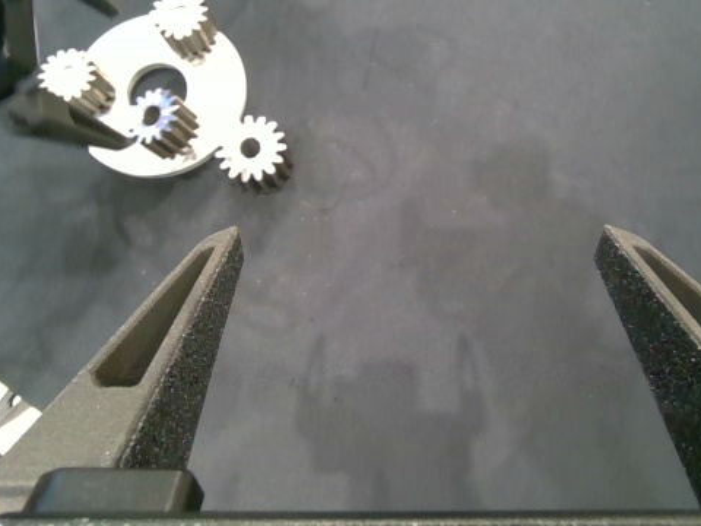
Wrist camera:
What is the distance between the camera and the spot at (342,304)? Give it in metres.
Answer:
0.350 m or so.
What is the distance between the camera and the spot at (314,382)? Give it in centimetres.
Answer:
34.2 cm or so.
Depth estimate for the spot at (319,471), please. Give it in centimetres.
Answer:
That's 33.0 cm.
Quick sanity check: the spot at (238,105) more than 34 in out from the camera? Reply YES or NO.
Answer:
NO
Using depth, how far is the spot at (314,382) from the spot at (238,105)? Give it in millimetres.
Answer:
219 mm or so.
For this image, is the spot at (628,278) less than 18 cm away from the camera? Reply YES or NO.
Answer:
YES
